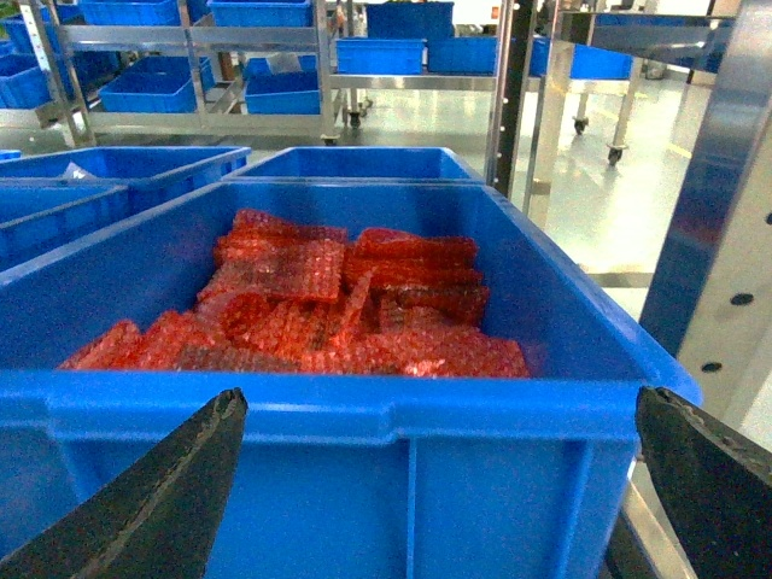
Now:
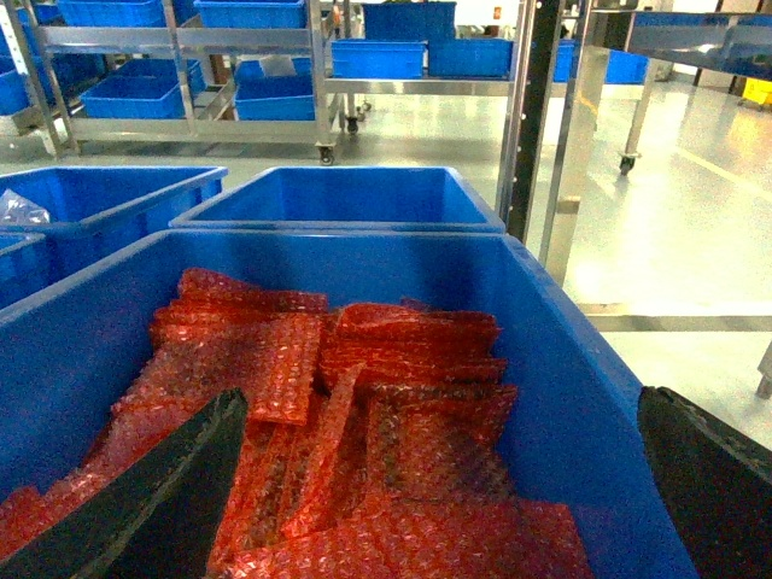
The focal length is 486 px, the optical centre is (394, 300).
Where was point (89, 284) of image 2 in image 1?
[180, 207]
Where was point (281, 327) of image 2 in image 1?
[314, 247]
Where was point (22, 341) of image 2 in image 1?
[148, 235]
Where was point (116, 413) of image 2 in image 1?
[200, 298]
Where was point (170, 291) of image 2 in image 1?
[226, 226]
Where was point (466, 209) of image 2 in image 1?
[457, 175]
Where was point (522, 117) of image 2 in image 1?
[505, 100]
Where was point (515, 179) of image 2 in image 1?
[499, 153]
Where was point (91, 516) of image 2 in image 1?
on the gripper
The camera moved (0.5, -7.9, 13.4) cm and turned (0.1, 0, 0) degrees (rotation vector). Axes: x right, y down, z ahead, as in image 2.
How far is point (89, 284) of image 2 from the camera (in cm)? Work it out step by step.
In image 1: (180, 207)
Lens distortion: small
Corrected for the turn = (180, 207) rotated by (-0.1, 0, 0) degrees = (180, 208)
Disparity in x = 180 − 89 = 91 px
Pixels from centre = 180 − 394 = -214 px
Depth = (focal length × move right − pixels from centre × move ahead) ÷ disparity = (486 × 0.5 − (-214) × 13.4) ÷ 91 = (243 − (-2867.6)) ÷ 91 = 3110.6 ÷ 91 = 34.2 cm
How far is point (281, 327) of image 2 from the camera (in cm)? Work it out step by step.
In image 1: (314, 247)
Lens distortion: small
Corrected for the turn = (314, 247) rotated by (-0.1, 0, 0) degrees = (314, 248)
Disparity in y = 248 − 327 = -79 px
Pixels from centre = 248 − 300 = -52 px
Depth = (focal length × move down − pixels from centre × move ahead) ÷ disparity = (486 × (-7.9) − (-52) × 13.4) ÷ (-79) = (-3839.4 − (-696.8)) ÷ (-79) = -3142.6 ÷ (-79) = 39.8 cm
